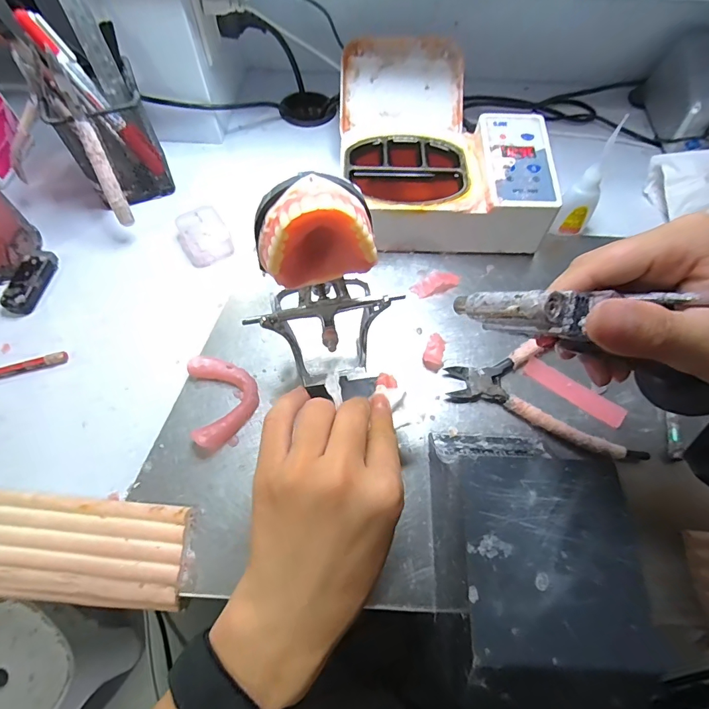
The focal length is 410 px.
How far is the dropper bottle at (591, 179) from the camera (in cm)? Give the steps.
Endpoints: (627, 113), (566, 235)
True size ~ 12.2 cm
Size in the image = sqrt((627 - 566)**2 + (235 - 113)**2) = 136 px
Distance = focal length * true size / size in the image = 410 * 12.2 / 136 = 36.8 cm
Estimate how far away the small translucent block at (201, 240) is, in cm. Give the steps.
Endpoints: (192, 210), (216, 262)
True size ~ 5.4 cm
Size in the image = sqrt((216 - 192)**2 + (262 - 210)**2) = 57 px
Distance = focal length * true size / size in the image = 410 * 5.4 / 57 = 38.8 cm
